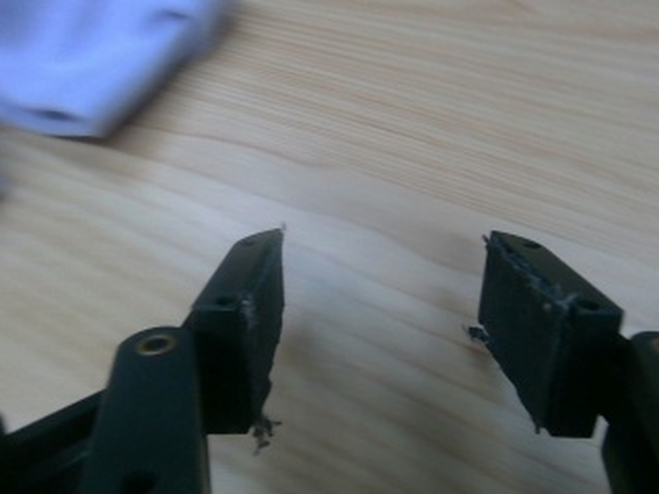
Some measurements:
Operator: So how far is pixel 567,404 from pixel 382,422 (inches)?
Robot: 1.8 inches
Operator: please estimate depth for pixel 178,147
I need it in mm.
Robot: 143 millimeters
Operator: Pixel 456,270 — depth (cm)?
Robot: 11.7 centimeters
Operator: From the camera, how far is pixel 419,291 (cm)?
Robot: 11.5 centimeters
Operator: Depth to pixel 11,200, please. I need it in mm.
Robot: 140 millimeters
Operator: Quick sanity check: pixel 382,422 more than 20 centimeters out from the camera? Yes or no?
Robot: no
